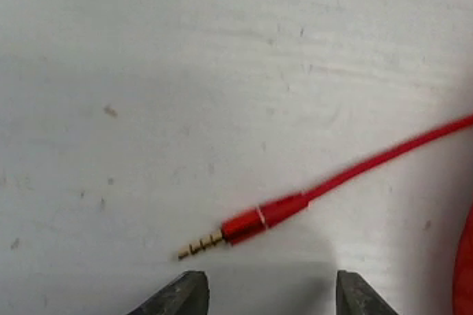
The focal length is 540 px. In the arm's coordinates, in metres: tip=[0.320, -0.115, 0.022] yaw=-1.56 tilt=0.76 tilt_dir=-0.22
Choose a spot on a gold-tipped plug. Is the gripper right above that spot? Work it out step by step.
Gold-tipped plug: pixel (211, 238)
Going straight down, the gripper lands at: (265, 278)
Error right in the picture ≈ -0.015 m
Error up in the picture ≈ 0.012 m
Picture right, in the arm's axes = (cos(yaw), sin(yaw)) = (cos(-1.56), sin(-1.56)) = (0.011, -1.000)
Picture up, in the arm's axes = (-sin(yaw), cos(yaw)) = (1.000, 0.011)
Move = error right × picture right + error up × picture up = -0.015 × (0.011, -1.000) + 0.012 × (1.000, 0.011) = (0.012, 0.015) m
Target = tip + move = (0.320, -0.115) + (0.012, 0.015) = (0.332, -0.100) m
Length of the move = √(0.012² + 0.015²) = 0.019 m
Lined up (within 0.02 m)? 0.019 < 0.02, so yes
